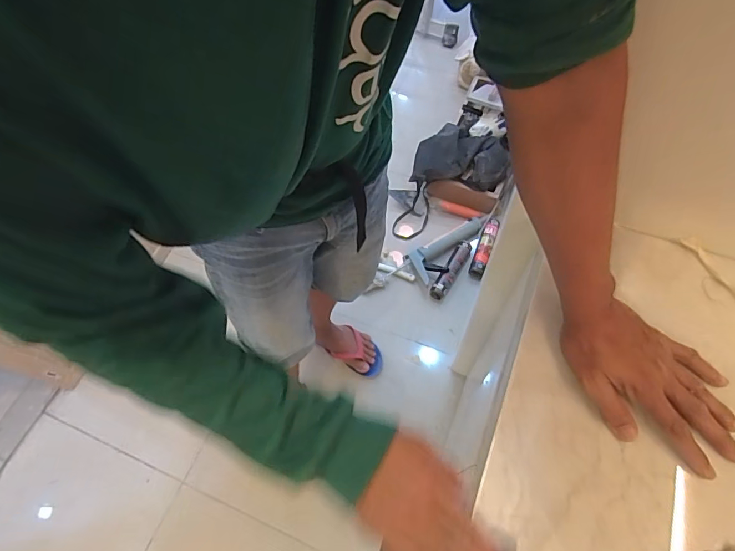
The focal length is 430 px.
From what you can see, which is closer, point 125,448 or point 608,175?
point 608,175

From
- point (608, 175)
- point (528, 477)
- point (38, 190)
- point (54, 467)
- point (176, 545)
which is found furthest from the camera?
point (54, 467)

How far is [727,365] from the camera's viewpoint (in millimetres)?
426

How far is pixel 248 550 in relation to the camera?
1.10m

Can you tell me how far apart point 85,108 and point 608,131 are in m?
0.34

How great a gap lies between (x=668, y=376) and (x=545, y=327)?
0.12 meters

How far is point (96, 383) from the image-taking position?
4.384ft

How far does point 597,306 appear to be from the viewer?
16.38 inches

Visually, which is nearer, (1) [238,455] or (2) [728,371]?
(2) [728,371]

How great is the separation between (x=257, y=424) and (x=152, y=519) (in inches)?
40.78

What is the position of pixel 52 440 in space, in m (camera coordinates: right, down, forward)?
(-0.887, 0.467, 1.246)

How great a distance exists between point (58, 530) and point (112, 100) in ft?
4.54

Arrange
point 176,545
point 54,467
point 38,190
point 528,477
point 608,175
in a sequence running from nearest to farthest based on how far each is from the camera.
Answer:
point 38,190, point 608,175, point 528,477, point 176,545, point 54,467

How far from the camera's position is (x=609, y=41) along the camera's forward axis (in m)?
0.28

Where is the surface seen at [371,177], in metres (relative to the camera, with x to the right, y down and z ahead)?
(0.006, -0.136, 0.602)

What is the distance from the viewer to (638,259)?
500mm

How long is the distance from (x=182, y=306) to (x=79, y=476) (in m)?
1.18

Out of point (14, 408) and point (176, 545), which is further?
point (14, 408)

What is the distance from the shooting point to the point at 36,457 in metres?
1.23

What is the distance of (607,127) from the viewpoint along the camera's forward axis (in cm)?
32.6

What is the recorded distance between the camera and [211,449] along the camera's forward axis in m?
1.23

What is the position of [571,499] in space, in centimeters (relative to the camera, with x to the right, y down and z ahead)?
(18.8, 20.5, 39.3)
